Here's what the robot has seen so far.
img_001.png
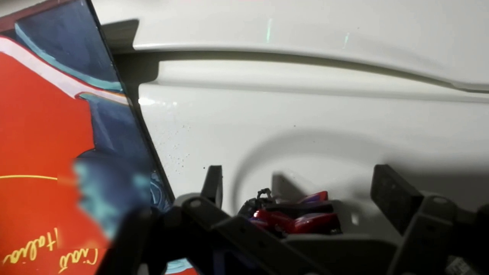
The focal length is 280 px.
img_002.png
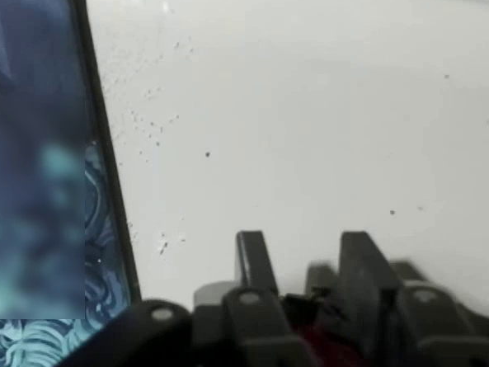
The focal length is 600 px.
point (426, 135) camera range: 20.7 cm.
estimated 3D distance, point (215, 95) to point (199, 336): 11.0 cm.
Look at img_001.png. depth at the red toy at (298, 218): 22.4 cm.
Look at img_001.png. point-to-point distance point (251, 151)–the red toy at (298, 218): 6.6 cm.
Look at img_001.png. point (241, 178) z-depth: 23.6 cm.
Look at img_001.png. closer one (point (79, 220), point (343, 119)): Point (343, 119).
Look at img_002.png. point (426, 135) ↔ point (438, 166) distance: 1.1 cm.
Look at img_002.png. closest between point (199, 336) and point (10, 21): Point (199, 336).
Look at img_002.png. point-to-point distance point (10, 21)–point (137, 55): 4.5 cm.
